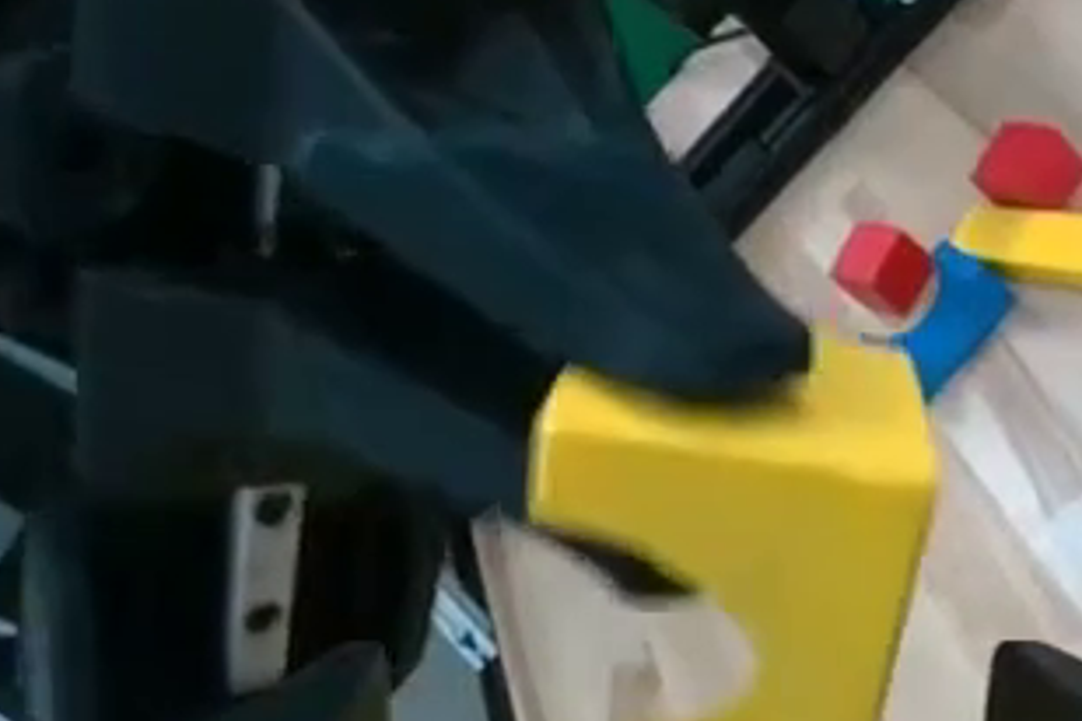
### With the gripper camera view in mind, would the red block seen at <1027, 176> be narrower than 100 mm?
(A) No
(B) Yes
B

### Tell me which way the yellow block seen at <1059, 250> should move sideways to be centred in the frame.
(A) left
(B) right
A

